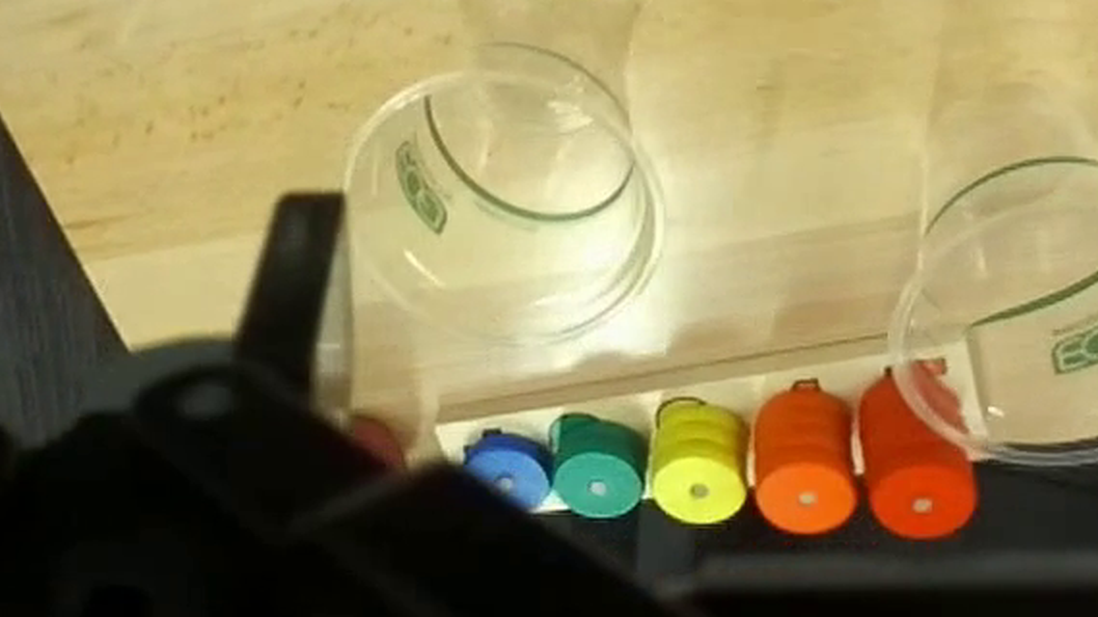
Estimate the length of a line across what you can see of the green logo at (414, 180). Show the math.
Physical size ≈ 3.7 cm
Edges: (397, 150), (443, 231)
Size in pixels = √((443 - 397)² + (231 - 150)²) = 93 px
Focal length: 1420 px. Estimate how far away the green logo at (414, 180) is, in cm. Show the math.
Depth = focal length · physical size / size in pixels = 1420 · 3.7 / 93 = 56.5 cm
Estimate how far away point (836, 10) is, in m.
0.474
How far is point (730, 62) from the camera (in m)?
0.490
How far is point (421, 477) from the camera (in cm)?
9.6
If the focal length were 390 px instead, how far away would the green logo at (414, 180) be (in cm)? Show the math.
Depth = focal length · physical size / size in pixels = 390 · 3.7 / 93 = 15.5 cm
